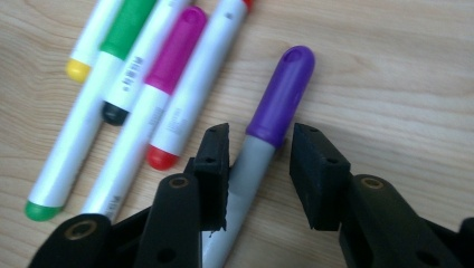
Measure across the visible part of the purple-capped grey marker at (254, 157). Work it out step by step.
Real span ≈ 1.3 cm
Opposite edges: (241, 150), (268, 164)
Apparent span = sqrt((268 - 241)^2 + (164 - 150)^2) = 30 px
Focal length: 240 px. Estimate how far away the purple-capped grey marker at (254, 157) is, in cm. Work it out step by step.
Distance = focal length * real span / apparent span = 240 * 1.3 / 30 = 10.4 cm
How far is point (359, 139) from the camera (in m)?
0.11
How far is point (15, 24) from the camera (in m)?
0.16
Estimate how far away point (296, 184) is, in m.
0.09
